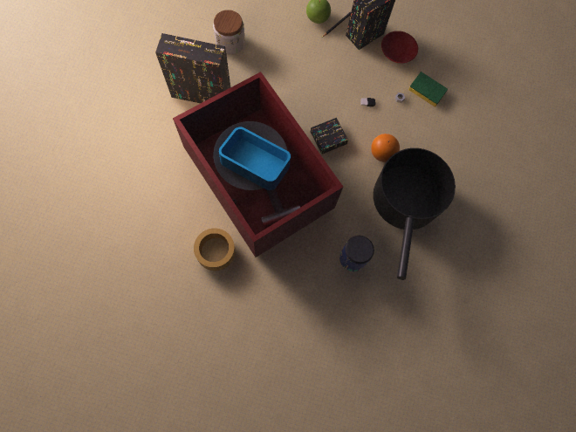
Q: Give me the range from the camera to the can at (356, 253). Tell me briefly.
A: About 1.23 meters.
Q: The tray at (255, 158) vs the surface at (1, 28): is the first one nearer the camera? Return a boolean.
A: true
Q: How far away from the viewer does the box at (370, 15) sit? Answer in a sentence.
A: It's about 1.39 meters away.
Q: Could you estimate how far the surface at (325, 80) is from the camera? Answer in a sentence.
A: That's 1.50 meters.
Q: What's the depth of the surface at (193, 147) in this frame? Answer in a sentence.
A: It's about 1.23 meters away.
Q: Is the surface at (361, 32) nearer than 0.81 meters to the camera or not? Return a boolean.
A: false
